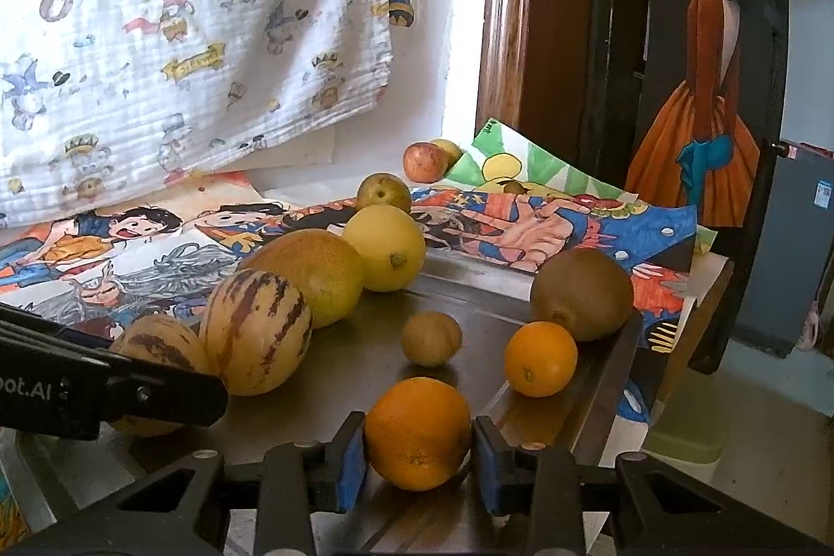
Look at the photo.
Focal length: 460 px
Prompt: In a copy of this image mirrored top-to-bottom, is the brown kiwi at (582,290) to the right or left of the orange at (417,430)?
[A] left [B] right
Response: B

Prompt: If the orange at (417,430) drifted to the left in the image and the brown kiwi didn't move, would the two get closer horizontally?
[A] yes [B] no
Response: B

